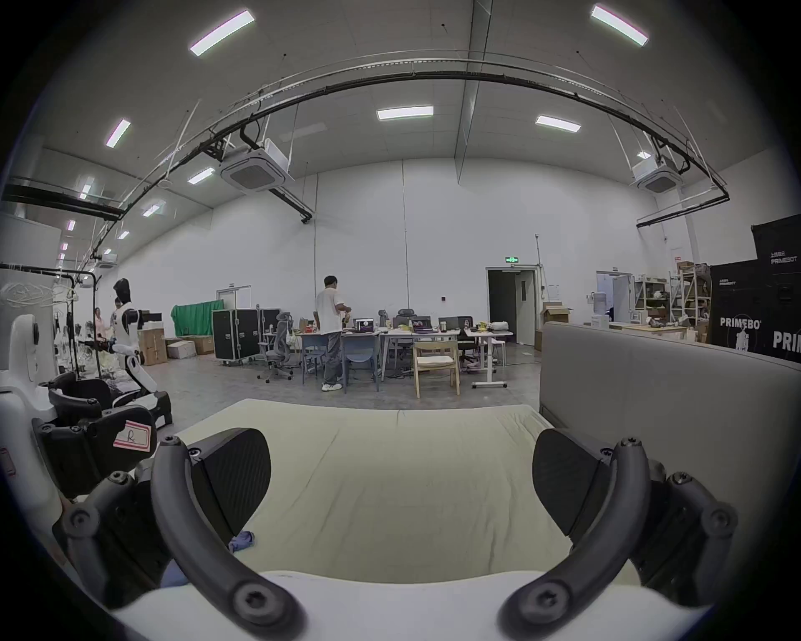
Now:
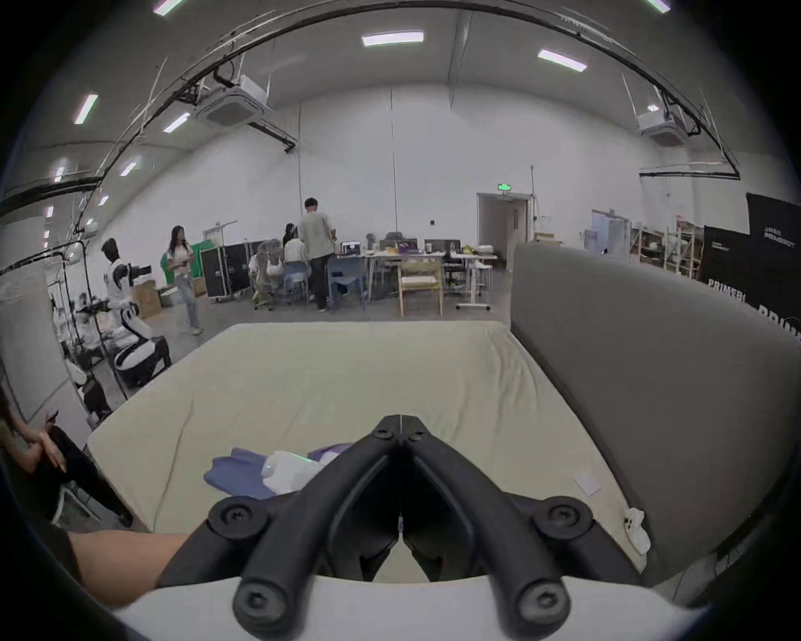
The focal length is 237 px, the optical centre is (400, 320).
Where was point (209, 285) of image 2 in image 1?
[218, 346]
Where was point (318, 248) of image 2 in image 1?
[332, 323]
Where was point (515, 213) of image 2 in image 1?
[523, 284]
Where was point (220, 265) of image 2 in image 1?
[231, 328]
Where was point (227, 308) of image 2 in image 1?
[234, 373]
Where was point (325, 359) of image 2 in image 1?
[351, 455]
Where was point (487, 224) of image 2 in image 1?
[497, 298]
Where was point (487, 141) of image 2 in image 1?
[493, 215]
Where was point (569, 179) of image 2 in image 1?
[572, 244]
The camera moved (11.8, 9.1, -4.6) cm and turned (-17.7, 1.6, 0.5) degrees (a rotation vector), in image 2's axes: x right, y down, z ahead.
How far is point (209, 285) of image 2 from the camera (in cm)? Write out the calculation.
In image 1: (218, 346)
Lens distortion: too large to triangulate
Depth ≈ 428.0 cm
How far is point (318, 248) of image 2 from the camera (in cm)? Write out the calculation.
In image 1: (332, 323)
Lens distortion: small
Without the rotation = (332, 323) rotated by (17.7, -1.6, -0.5) degrees = (321, 248)
Disparity in x = 321 - 318 = 3 px, too small to triangulate
Depth ≈ 320.8 cm
